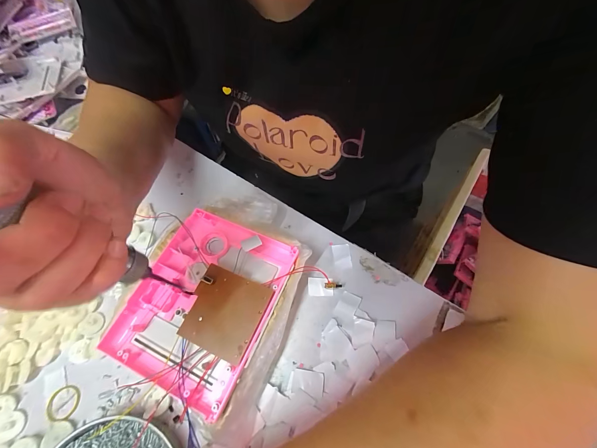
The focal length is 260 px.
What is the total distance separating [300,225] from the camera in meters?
0.330

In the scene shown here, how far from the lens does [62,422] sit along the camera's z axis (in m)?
0.244

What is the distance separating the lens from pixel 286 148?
244mm

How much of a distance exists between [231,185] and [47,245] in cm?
26.1

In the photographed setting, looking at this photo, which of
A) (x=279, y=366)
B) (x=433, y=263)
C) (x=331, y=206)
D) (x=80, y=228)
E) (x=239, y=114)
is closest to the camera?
(x=80, y=228)

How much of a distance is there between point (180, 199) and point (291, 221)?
0.164m

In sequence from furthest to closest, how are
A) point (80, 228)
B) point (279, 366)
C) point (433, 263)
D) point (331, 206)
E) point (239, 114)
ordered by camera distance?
point (433, 263) > point (331, 206) > point (279, 366) > point (239, 114) > point (80, 228)

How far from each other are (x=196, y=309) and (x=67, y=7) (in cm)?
62.4

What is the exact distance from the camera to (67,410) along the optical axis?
0.822 feet

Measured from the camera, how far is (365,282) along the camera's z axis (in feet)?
0.963

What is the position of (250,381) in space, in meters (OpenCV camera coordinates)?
(-0.043, 0.142, 0.231)

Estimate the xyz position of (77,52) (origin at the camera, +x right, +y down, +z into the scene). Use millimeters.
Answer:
(-392, -305, 455)

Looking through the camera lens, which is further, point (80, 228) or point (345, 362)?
point (345, 362)

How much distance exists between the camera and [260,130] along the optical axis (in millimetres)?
236

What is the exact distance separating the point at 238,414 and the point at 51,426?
18.4cm

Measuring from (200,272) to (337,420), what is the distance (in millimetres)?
193

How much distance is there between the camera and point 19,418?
25.0cm

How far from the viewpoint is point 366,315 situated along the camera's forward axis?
0.275 metres

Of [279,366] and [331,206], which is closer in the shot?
[279,366]

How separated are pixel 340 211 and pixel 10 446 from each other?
0.410 meters

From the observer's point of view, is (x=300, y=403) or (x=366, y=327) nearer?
(x=300, y=403)

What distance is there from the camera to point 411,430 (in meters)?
0.127

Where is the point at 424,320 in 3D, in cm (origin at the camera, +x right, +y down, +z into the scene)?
(13.5, 10.3, 27.4)
